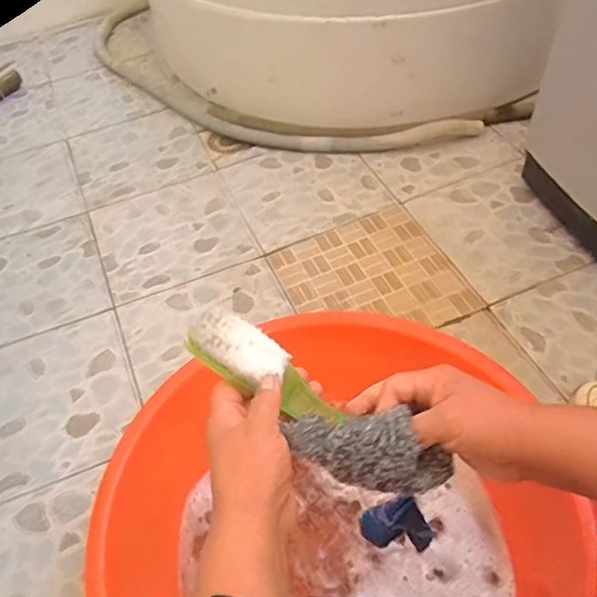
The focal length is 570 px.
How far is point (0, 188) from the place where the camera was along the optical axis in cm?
124.1

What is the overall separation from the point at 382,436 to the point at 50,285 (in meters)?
0.849

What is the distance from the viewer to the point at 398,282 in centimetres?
101.6

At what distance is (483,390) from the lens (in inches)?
14.84

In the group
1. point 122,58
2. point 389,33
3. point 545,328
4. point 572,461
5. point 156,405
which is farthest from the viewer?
point 122,58

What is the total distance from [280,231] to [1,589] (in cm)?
73.4

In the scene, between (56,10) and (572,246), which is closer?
(572,246)

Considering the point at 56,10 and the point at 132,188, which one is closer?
the point at 132,188

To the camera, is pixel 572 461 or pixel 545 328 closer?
pixel 572 461

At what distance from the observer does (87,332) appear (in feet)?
3.199

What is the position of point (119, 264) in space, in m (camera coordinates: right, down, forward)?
(-0.344, -0.065, 1.087)

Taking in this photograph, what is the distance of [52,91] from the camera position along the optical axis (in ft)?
4.870

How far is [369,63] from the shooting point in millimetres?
1207

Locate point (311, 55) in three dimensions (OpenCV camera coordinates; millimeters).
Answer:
(27, -522, 1232)

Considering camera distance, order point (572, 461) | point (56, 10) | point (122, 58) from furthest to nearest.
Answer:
point (56, 10)
point (122, 58)
point (572, 461)

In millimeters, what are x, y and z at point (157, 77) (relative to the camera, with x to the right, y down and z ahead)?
(-375, -588, 1517)

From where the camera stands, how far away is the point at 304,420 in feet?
1.330

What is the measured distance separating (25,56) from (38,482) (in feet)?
4.360

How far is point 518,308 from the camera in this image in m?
0.950

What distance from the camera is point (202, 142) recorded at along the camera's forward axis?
4.358ft

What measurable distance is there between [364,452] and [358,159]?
0.957 meters

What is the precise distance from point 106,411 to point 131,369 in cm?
8.3

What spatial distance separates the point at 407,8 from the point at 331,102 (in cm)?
25.5
